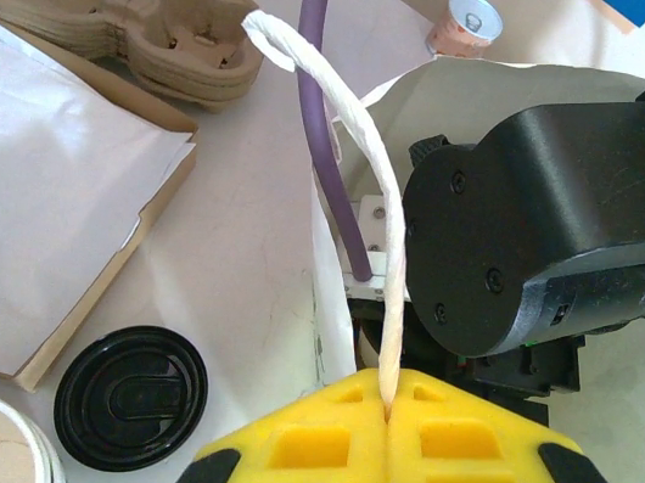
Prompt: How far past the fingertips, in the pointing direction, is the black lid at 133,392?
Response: 168 mm.

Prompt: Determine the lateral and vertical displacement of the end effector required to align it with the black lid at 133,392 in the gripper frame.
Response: 171 mm to the left, 173 mm down.

